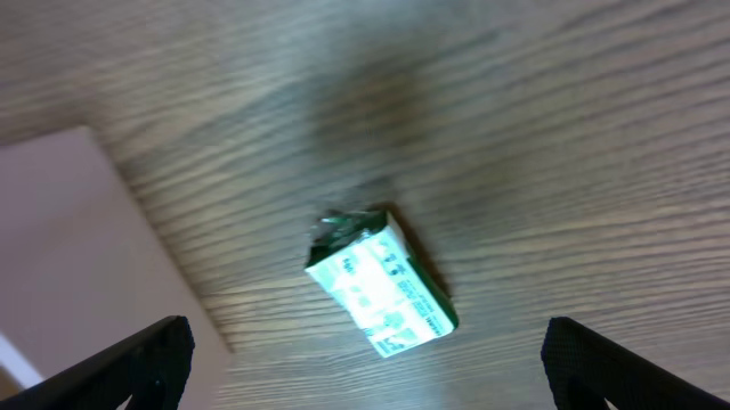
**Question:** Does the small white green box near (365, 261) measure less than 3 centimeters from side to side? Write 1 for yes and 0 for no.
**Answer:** 0

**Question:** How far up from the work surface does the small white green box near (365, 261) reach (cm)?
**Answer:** approx. 3.0 centimeters

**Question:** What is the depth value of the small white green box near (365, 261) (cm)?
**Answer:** approx. 20.9 centimeters

